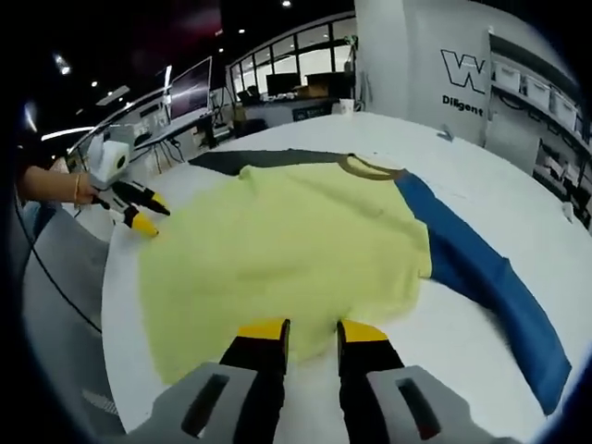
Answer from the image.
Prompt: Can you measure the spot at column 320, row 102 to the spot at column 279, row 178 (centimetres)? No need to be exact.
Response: 218

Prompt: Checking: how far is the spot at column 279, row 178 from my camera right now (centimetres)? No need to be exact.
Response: 32

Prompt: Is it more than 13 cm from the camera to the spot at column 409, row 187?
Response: yes

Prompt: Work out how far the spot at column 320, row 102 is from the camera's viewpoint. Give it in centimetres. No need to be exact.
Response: 195

